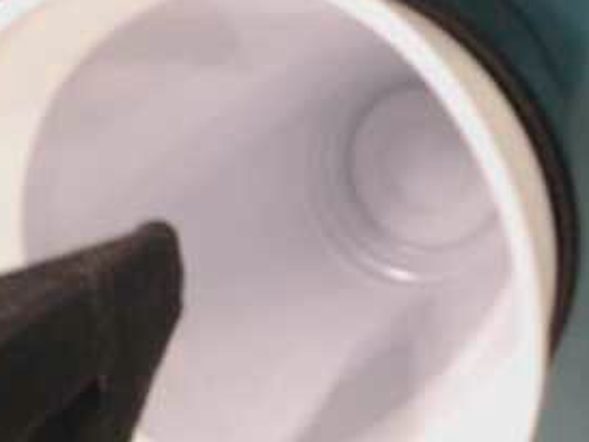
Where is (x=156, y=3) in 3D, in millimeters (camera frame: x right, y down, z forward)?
(-15, -24, 155)

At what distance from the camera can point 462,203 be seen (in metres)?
0.204

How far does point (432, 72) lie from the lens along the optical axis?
0.122 metres

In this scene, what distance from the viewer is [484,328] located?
185 millimetres

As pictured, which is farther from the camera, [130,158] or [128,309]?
[130,158]

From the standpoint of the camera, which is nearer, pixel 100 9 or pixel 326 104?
pixel 100 9

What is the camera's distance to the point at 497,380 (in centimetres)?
16.9

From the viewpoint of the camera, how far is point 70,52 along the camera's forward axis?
156 mm

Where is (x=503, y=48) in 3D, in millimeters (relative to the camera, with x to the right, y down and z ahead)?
(33, -27, 214)

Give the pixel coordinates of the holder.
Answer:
[480, 42]

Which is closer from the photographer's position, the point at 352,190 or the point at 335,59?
the point at 335,59

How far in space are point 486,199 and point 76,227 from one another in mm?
63

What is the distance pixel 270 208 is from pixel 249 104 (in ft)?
0.060

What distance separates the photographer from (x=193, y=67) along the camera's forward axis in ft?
0.573

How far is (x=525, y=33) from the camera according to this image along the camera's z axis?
21.2 cm

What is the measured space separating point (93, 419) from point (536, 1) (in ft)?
0.403

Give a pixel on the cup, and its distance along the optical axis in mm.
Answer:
[234, 292], 192 mm

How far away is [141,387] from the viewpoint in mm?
123

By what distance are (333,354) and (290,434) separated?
16mm
